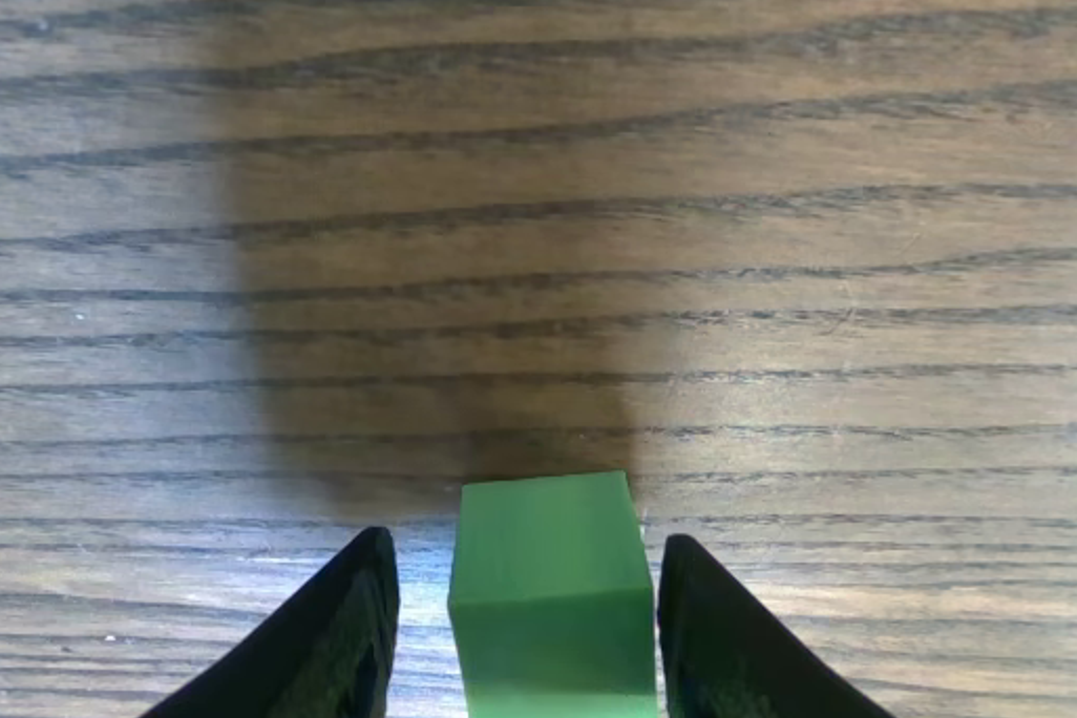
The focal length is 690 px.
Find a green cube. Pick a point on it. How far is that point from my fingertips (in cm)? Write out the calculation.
Where the fingertips would meet: at (530, 561), depth: about 9.8 cm
Green cube: at (553, 582), depth: about 8.8 cm
Forward = object depth - fingertip depth = 8.8 - 9.8 = -1.0 cm
Right of the fingertips: about 0.3 cm
Down from the fingertips: about 0.0 cm
Total distance = sqrt(forward^2 + right^2 + down^2) = sqrt((-1.0)^2 + 0.3^2 + 0.0^2) = 1.0 cm
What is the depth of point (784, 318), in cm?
10.4
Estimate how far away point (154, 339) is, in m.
0.10
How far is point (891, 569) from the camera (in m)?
0.12
